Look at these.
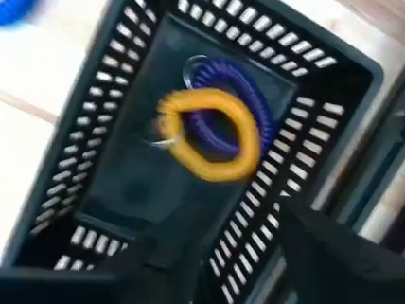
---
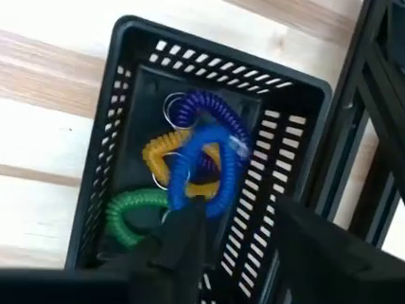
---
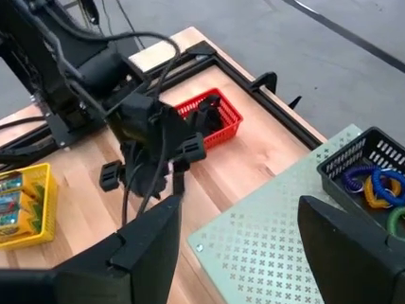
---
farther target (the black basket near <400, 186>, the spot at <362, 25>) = spot at <362, 25>
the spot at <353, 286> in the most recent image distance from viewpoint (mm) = 71
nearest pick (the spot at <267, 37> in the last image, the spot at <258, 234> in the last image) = spot at <258, 234> in the last image
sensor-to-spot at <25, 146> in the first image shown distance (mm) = 172
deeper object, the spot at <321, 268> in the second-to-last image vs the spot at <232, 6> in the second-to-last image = spot at <232, 6> in the second-to-last image
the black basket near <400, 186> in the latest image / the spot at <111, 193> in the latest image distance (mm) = 502
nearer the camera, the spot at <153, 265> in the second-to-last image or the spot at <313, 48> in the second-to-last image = spot at <153, 265> in the second-to-last image
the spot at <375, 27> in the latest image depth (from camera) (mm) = 2151
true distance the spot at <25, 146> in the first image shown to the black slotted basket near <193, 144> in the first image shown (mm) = 93
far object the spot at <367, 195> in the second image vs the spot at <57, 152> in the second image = spot at <367, 195> in the second image
